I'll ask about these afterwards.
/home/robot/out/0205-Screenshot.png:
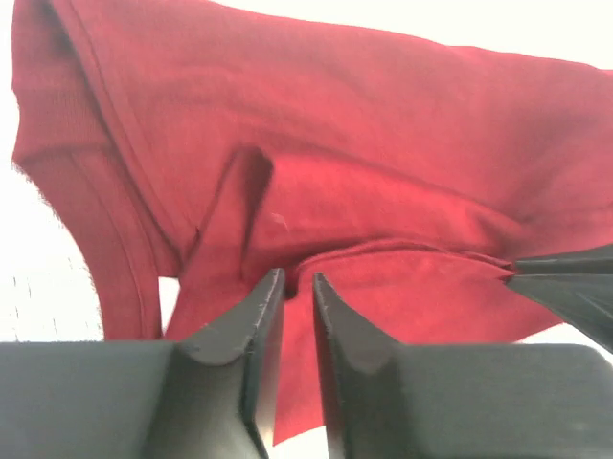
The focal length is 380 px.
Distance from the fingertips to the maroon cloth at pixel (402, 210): 87 mm.
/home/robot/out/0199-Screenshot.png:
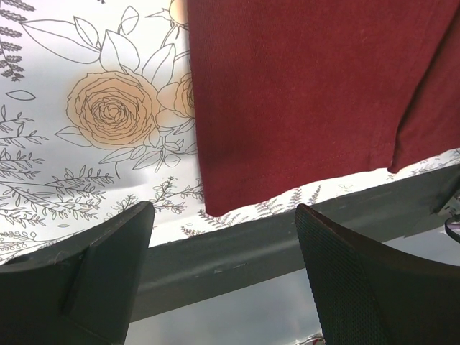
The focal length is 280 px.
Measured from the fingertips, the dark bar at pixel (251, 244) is 114 mm away.
